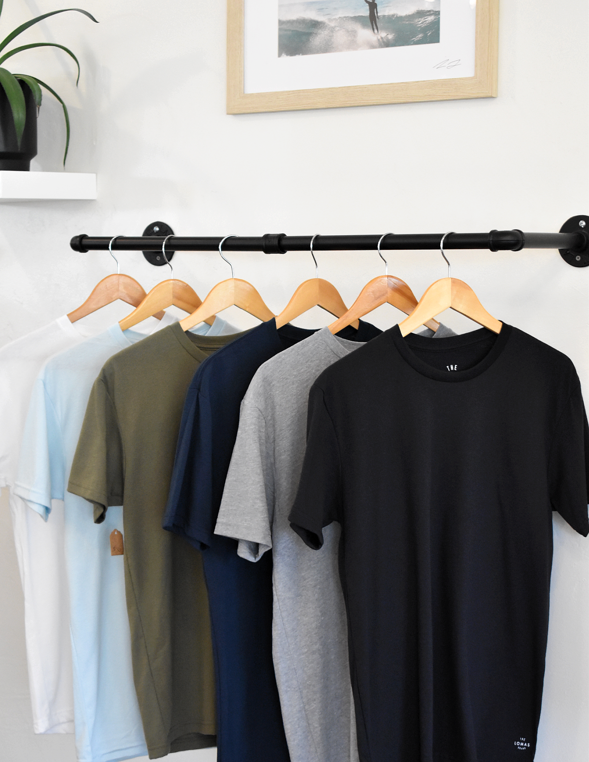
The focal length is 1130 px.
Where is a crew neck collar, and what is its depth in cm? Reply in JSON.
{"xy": [446, 346], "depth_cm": 162.5}
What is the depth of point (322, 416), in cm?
154.1
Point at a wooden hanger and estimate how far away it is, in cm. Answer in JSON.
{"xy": [381, 296], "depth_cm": 167.6}
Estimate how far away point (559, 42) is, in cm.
178.7
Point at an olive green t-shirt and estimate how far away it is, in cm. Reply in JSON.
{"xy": [153, 551], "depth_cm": 168.0}
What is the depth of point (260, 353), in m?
1.66
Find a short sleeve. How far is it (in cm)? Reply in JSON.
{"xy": [318, 475], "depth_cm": 152.7}
